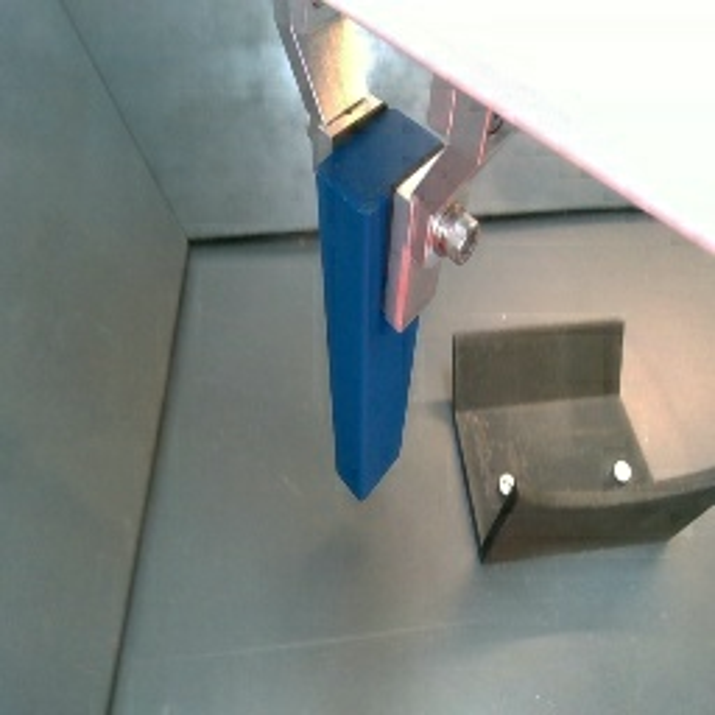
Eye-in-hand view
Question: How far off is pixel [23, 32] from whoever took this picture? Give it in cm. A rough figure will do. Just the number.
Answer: 32

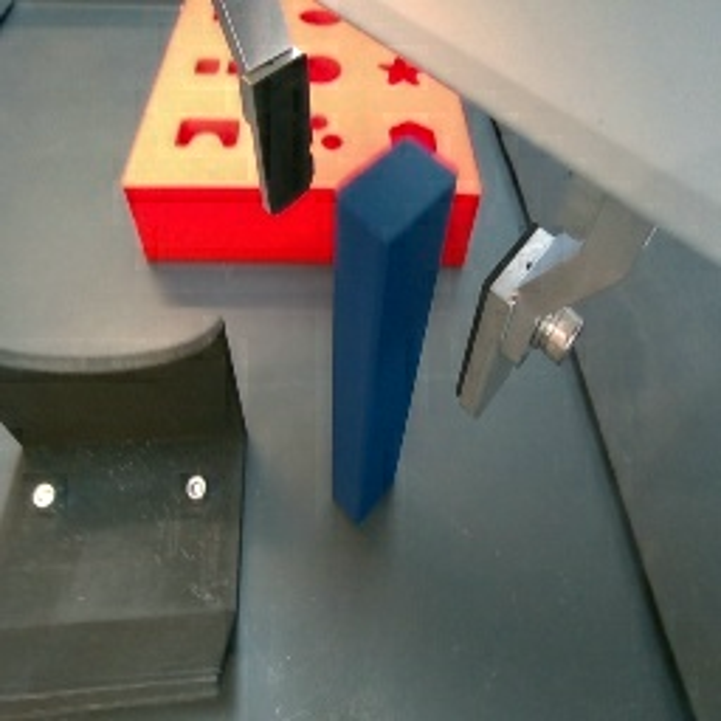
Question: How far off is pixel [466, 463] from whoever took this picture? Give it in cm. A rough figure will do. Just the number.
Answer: 25

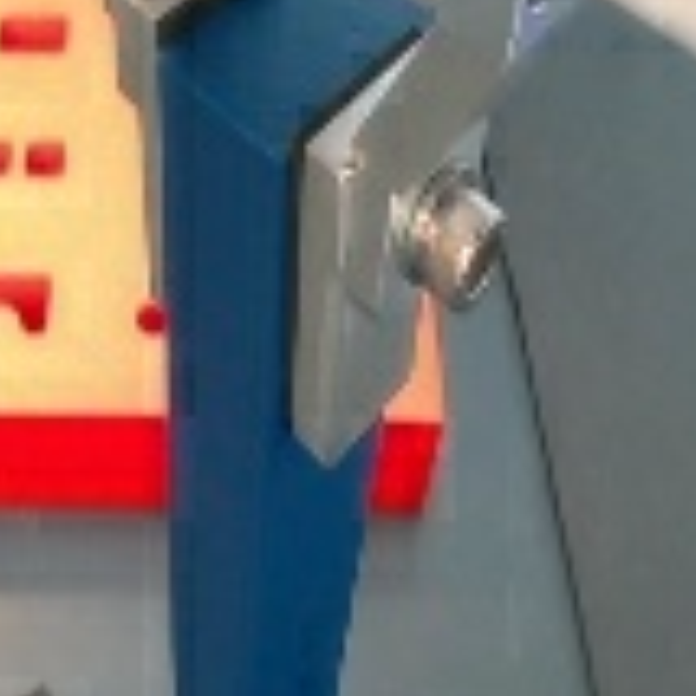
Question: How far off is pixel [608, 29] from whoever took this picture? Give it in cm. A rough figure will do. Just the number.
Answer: 53

